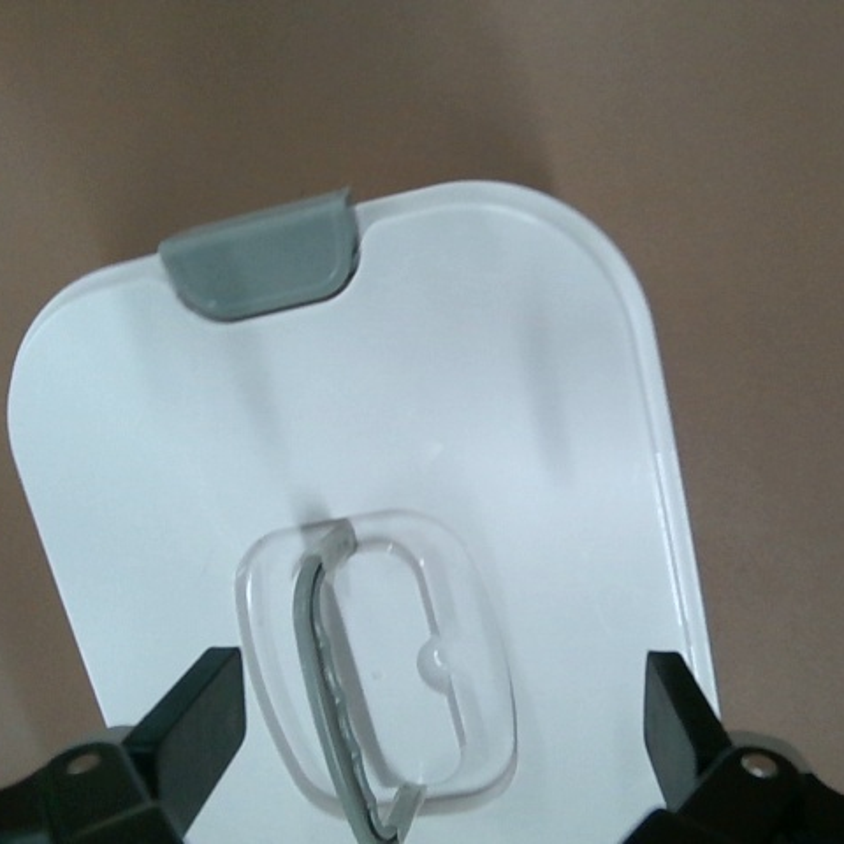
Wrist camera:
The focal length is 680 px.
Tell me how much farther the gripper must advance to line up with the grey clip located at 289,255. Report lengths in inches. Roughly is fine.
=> 2
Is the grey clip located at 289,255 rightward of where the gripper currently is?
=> no
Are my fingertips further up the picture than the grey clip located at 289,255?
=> no
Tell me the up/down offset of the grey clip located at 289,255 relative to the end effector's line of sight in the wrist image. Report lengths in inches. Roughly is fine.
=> 4 up
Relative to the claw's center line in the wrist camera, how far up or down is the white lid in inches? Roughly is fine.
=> 3 up
